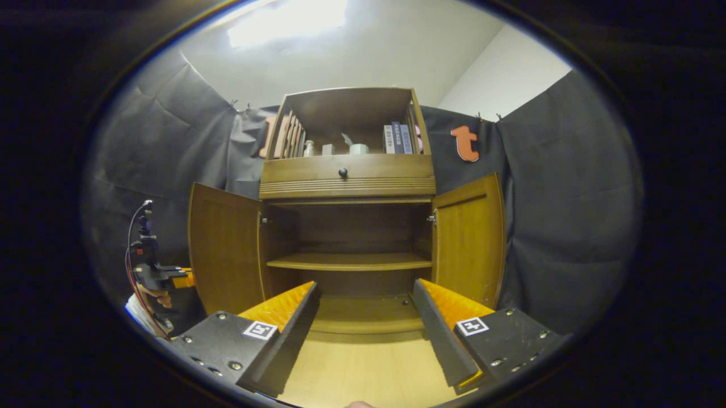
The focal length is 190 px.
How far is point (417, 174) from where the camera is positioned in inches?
20.52

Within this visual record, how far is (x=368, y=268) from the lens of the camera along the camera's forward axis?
19.58 inches

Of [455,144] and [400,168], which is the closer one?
[400,168]

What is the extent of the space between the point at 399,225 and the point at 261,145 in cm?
97.2

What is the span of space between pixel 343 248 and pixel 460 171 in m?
0.846

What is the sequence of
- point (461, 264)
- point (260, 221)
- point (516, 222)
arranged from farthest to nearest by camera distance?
1. point (516, 222)
2. point (260, 221)
3. point (461, 264)

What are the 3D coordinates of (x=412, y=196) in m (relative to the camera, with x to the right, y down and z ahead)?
(0.140, -0.040, 0.514)

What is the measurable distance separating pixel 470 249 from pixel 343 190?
14.75 inches

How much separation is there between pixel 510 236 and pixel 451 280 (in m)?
0.746

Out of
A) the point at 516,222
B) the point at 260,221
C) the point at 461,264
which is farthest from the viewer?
the point at 516,222

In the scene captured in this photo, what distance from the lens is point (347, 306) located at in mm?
712

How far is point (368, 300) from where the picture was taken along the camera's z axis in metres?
0.800

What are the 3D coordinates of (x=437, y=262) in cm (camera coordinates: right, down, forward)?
(20.8, 17.3, 46.8)

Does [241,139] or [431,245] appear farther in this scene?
[241,139]

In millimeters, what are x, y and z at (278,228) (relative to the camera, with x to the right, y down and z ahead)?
(-331, 89, 647)

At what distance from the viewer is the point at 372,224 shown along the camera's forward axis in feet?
2.955

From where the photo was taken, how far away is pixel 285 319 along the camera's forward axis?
0.277ft

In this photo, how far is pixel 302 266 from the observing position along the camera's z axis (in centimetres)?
49.7

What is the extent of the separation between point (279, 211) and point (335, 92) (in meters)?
0.639

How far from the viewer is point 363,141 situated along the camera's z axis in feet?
3.097

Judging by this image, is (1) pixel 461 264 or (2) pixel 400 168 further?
(2) pixel 400 168

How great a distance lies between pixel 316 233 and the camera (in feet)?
2.814

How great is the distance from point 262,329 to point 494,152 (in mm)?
1319
